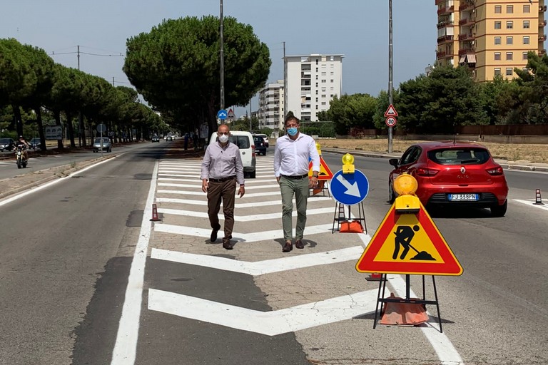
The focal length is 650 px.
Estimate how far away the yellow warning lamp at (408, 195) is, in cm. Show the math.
Edges: (406, 172), (407, 213)
Actual span ~ 33.6 cm
Apparent span = sqrt((407 - 406)**2 + (213 - 172)**2) = 41 px
Depth = focal length * actual span / apparent span = 650 * 33.6 / 41 = 532.7 cm
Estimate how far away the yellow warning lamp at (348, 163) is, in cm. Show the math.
Edges: (347, 153), (348, 173)
Actual span ~ 32.7 cm
Apparent span = sqrt((348 - 347)**2 + (173 - 153)**2) = 20 px
Depth = focal length * actual span / apparent span = 650 * 32.7 / 20 = 1062.8 cm
